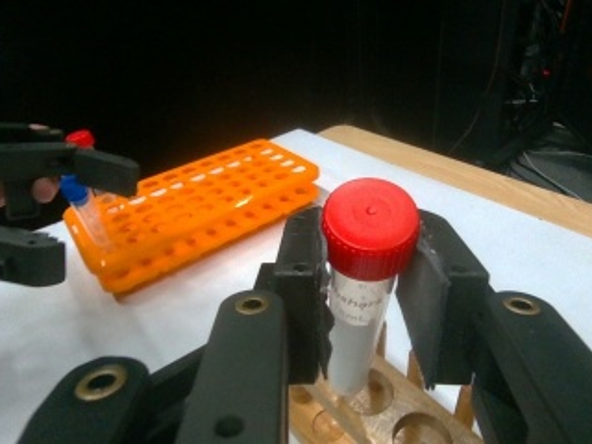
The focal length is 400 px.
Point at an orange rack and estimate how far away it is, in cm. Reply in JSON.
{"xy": [202, 204], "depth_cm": 39.3}
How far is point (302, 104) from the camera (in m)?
1.503
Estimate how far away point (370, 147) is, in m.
0.629
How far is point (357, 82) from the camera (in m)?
1.641
